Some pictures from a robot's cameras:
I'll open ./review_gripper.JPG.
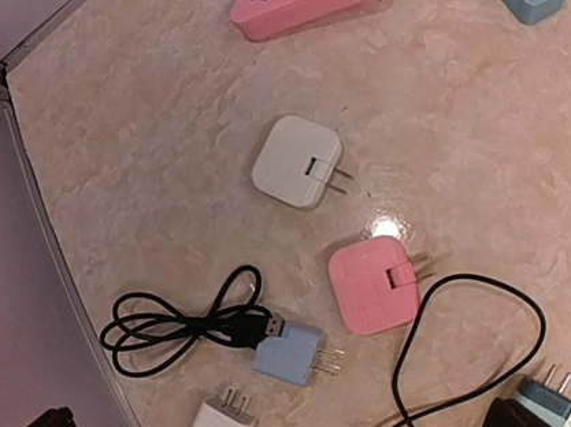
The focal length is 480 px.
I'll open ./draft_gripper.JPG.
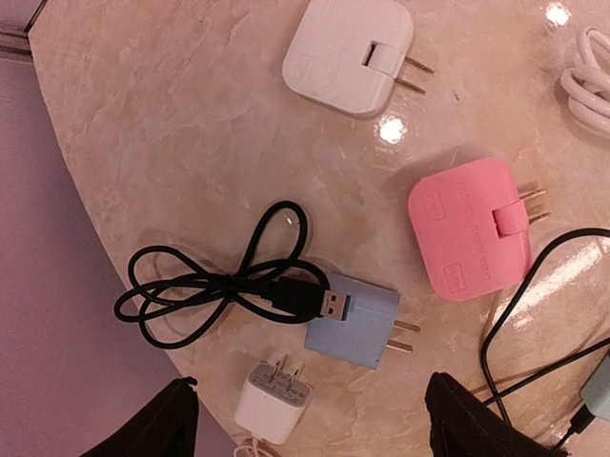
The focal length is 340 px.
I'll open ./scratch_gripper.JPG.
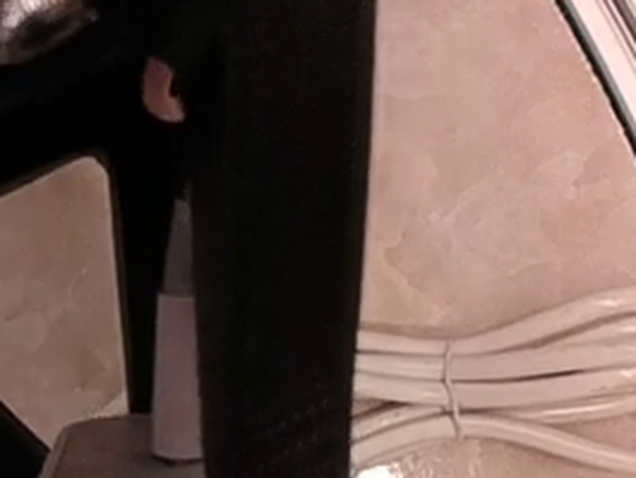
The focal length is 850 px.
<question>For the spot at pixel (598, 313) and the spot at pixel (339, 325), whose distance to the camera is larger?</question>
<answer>Looks like the spot at pixel (598, 313).</answer>
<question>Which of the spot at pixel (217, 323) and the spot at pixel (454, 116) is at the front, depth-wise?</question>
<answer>The spot at pixel (217, 323) is the nearer one.</answer>
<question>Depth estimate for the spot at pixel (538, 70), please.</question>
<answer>Its depth is about 26.9 centimetres.</answer>
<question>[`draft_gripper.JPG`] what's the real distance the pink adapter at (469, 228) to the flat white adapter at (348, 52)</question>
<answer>Roughly 10.4 centimetres.</answer>
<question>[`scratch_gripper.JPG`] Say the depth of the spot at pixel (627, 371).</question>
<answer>25.1 centimetres.</answer>
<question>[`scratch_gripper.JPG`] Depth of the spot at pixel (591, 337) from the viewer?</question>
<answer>Somewhere near 25.2 centimetres.</answer>
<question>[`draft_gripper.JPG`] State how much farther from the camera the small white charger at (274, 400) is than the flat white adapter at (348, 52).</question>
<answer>Roughly 3.7 centimetres.</answer>
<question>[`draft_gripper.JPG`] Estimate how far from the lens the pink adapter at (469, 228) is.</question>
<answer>Looks like 14.8 centimetres.</answer>
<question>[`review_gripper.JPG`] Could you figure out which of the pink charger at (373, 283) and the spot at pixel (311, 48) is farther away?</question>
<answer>Farther: the spot at pixel (311, 48)</answer>
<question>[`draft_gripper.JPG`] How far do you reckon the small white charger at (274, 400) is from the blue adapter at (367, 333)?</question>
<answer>That's roughly 7.8 centimetres.</answer>
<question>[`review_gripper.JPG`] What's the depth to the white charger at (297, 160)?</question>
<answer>It's roughly 36.8 centimetres from the lens.</answer>
